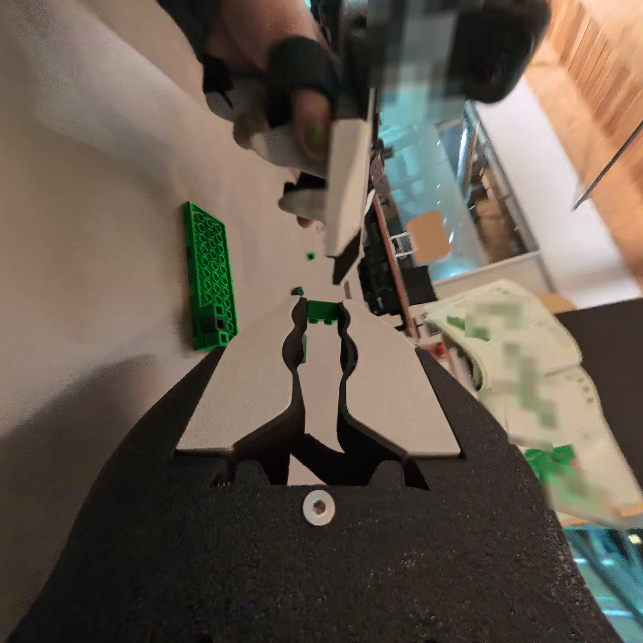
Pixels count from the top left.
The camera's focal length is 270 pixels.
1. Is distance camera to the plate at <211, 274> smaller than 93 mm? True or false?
False.
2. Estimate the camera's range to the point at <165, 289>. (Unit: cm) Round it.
It's about 14 cm away.
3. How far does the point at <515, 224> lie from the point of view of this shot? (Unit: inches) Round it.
I'd estimate 147 in.
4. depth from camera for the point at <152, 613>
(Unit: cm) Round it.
About 4 cm from the camera.
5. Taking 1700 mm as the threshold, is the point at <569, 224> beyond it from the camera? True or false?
True.
